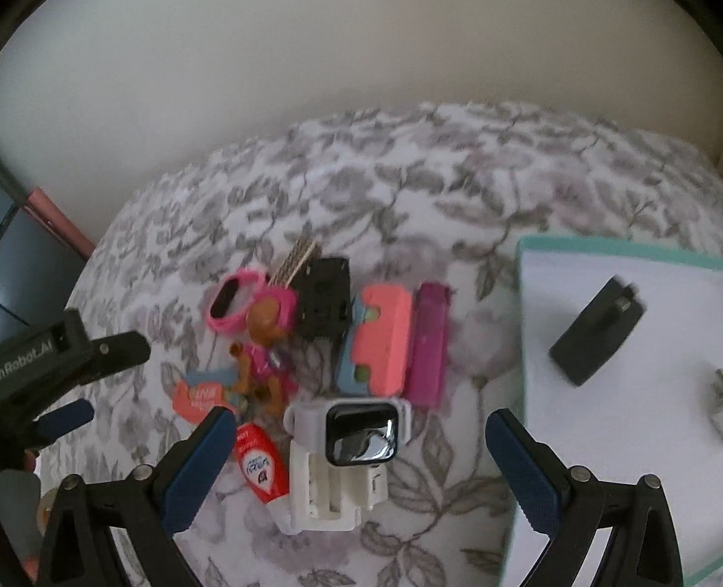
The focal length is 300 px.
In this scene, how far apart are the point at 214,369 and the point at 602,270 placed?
12.19 inches

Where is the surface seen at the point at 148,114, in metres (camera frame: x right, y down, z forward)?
(-0.471, -0.420, 0.458)

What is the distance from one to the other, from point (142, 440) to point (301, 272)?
227 mm

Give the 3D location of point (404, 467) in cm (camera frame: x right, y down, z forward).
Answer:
(2.4, 9.7, 14.7)

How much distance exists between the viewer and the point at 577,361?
125 mm

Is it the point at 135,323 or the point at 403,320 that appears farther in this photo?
the point at 135,323

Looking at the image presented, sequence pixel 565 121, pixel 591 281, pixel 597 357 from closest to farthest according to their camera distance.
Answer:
pixel 597 357 < pixel 591 281 < pixel 565 121

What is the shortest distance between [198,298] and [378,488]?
0.807 ft

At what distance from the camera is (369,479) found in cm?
12.2

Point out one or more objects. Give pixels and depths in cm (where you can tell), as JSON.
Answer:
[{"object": "teal-edged white tray", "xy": [646, 329]}, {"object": "black block", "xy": [597, 331], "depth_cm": 10.4}]

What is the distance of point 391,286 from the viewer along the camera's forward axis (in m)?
0.189

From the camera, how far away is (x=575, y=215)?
19.7cm

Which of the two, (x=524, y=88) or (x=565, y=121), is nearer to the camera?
(x=565, y=121)

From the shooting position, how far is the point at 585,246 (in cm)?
15.6

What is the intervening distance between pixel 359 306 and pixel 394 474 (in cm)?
10.5

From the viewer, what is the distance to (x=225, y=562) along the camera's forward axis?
13.2 cm

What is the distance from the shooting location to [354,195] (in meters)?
0.277

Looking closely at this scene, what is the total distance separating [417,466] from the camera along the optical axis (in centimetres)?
14.6
